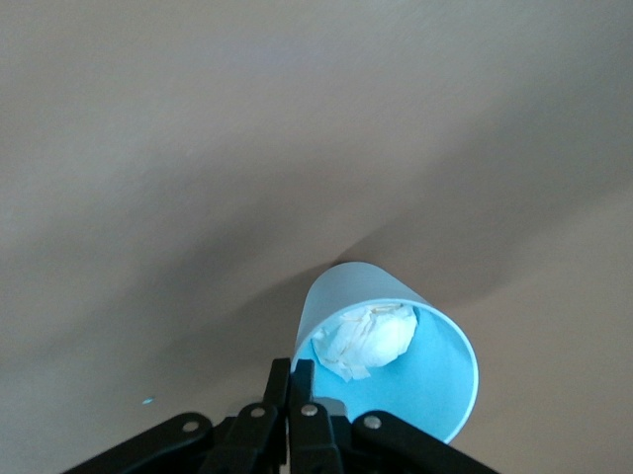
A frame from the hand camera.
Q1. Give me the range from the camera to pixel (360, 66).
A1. Estimated at 0.19 m.

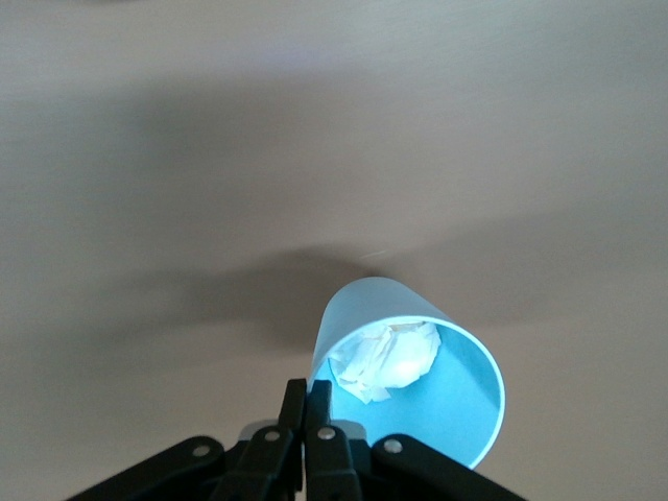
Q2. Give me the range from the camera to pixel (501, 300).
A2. Estimated at 0.25 m.

